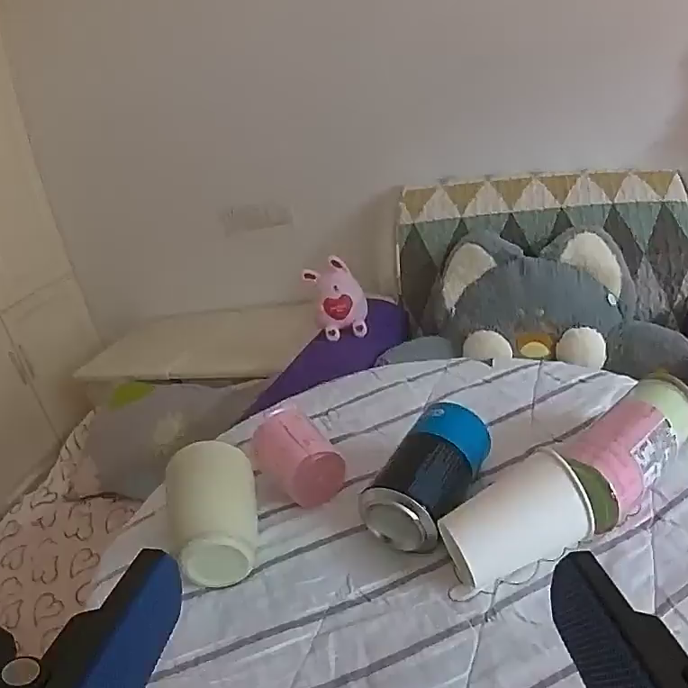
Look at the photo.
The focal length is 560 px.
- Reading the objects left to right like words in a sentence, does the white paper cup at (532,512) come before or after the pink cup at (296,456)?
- after
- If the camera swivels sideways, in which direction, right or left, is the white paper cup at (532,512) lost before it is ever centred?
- left
